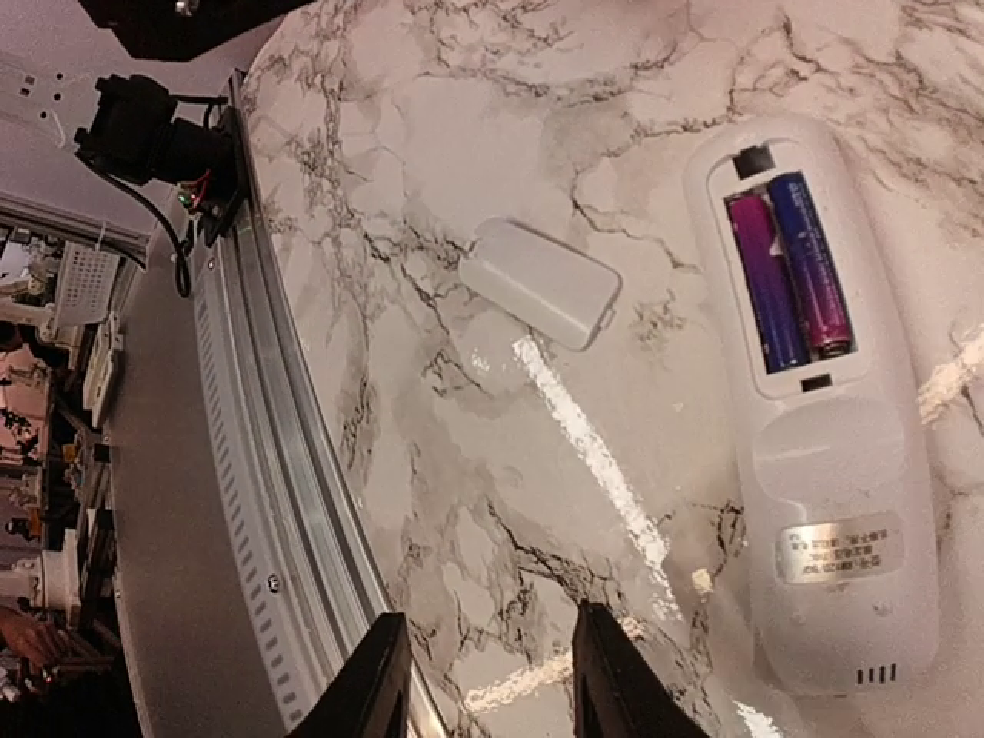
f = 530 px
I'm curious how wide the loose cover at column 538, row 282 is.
2.9 cm
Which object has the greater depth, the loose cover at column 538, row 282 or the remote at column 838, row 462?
The loose cover
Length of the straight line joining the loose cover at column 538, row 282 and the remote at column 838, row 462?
10.8 cm
